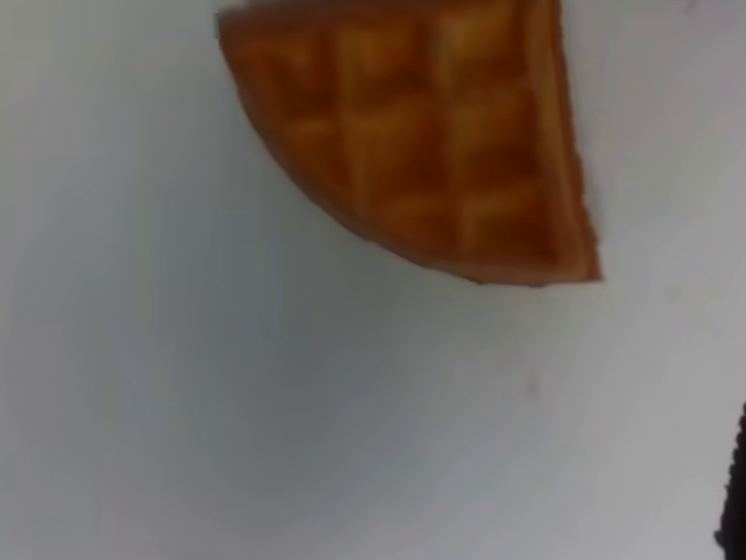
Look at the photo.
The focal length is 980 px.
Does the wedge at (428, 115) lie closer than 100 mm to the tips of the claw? No
